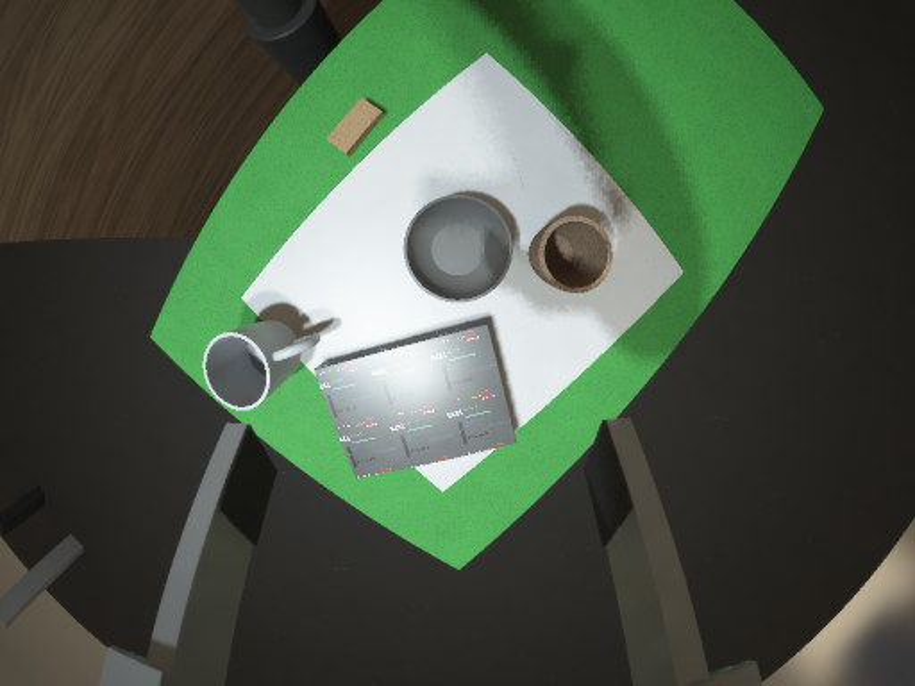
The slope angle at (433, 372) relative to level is 0°.
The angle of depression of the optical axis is 78°.
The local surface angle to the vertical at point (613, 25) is 90°.
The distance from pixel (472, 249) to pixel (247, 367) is 28 cm.
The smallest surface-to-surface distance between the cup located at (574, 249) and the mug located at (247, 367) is 21 cm.
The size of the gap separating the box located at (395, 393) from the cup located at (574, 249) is 7 cm.
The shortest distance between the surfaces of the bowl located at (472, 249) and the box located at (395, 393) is 3 cm.
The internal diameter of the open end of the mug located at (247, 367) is 7 cm.
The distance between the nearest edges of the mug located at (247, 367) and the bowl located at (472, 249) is 10 cm.
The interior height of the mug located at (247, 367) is 8 cm.
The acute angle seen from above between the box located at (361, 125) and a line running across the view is 51°.
